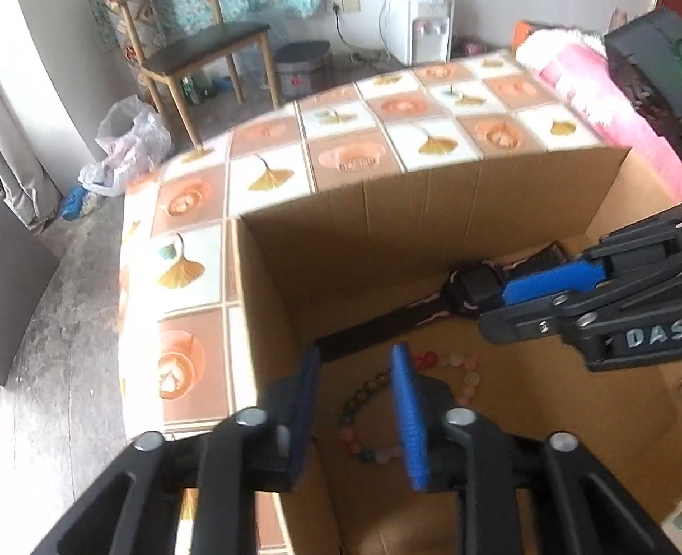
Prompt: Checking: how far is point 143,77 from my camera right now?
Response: Point 143,77 sits 1152mm from the camera.

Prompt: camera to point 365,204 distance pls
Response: The distance between the lens and point 365,204 is 198mm.

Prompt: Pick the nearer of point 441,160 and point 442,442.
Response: Of point 441,160 and point 442,442, the lower depth value goes to point 442,442.

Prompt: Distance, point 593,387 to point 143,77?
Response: The real-world distance between point 593,387 and point 143,77 is approximately 1731mm.

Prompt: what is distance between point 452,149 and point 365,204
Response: The direct distance between point 452,149 and point 365,204 works out to 225mm.

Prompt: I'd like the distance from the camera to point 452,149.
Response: As far as I can tell, point 452,149 is 362mm from the camera.

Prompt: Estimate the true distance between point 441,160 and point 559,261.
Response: The distance separating point 441,160 and point 559,261 is roughly 169mm.

